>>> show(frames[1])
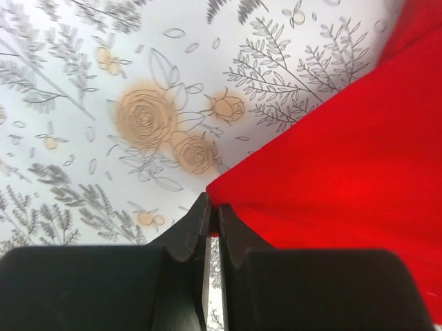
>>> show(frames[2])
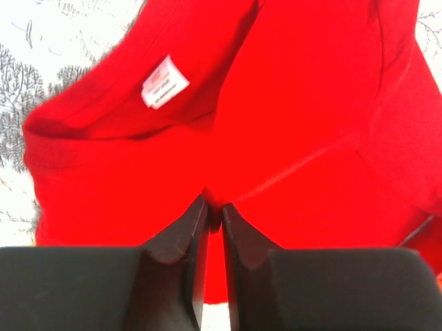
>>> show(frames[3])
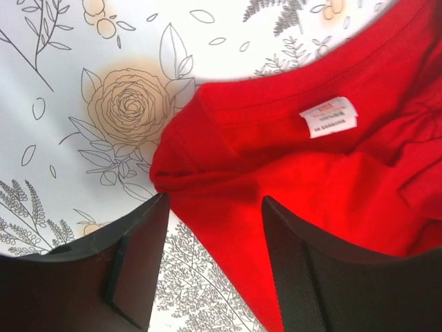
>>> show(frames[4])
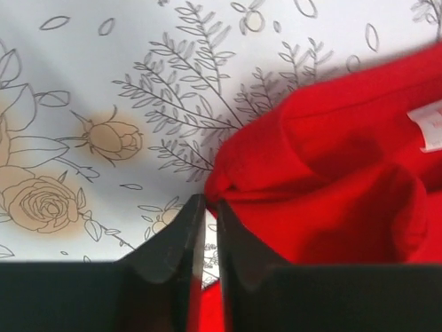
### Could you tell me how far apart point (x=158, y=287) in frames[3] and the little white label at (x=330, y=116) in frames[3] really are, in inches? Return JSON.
{"answer_in": 6.2}

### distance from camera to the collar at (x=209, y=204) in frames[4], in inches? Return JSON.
{"answer_in": 5.8}

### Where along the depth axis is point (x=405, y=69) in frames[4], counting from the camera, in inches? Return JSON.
{"answer_in": 5.5}

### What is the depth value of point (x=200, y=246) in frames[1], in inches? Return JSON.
{"answer_in": 3.1}

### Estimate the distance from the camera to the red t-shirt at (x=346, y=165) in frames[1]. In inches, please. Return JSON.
{"answer_in": 6.7}

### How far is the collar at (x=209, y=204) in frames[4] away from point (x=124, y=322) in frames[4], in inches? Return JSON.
{"answer_in": 4.2}

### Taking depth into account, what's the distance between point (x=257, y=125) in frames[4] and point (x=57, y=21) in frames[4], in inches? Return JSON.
{"answer_in": 3.0}

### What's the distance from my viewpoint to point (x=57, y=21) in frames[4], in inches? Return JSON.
{"answer_in": 4.0}

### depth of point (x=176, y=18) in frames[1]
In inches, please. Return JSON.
{"answer_in": 6.3}

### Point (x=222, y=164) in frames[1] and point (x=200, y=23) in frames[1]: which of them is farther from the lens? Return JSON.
{"answer": "point (x=222, y=164) in frames[1]"}

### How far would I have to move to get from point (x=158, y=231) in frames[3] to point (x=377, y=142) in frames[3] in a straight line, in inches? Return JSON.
{"answer_in": 6.0}

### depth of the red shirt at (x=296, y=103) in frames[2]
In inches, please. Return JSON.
{"answer_in": 8.6}

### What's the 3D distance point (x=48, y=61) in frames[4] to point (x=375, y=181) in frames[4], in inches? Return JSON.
{"answer_in": 5.2}

